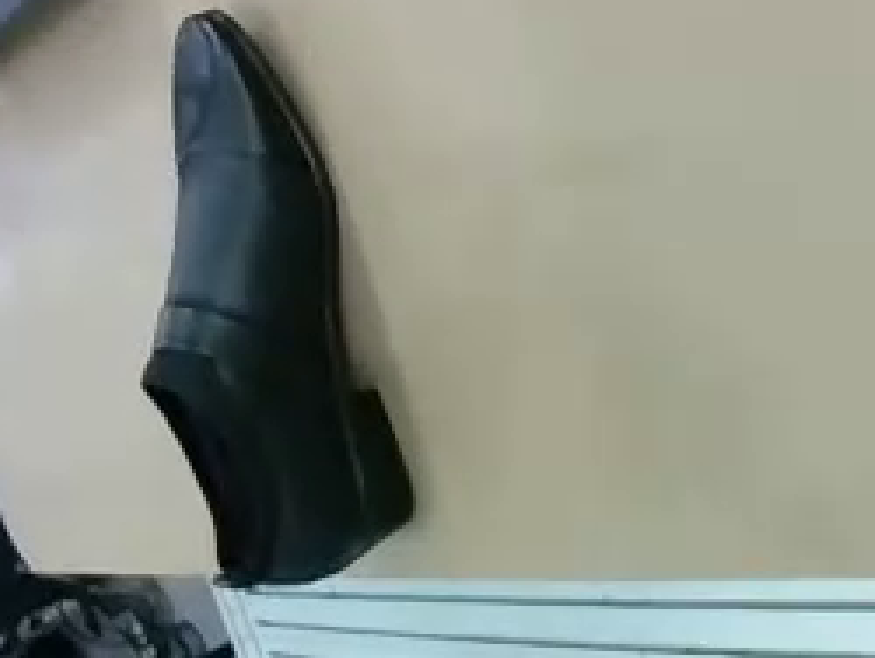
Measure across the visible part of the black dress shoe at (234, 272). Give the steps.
Real span ≈ 26.6 cm
Edges: (175, 44), (314, 579)
Span in the image = sqrt((314 - 175)^2 + (579 - 44)^2) = 553 px
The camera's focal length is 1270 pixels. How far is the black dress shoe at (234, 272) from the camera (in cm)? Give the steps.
Depth = focal length * real span / span in the image = 1270 * 26.6 / 553 = 61.1 cm
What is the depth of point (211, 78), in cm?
55.7
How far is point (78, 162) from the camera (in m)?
0.738
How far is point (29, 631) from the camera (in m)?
3.605
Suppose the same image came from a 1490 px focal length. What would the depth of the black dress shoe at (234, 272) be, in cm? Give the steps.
Depth = focal length * real span / span in the image = 1490 * 26.6 / 553 = 71.7 cm
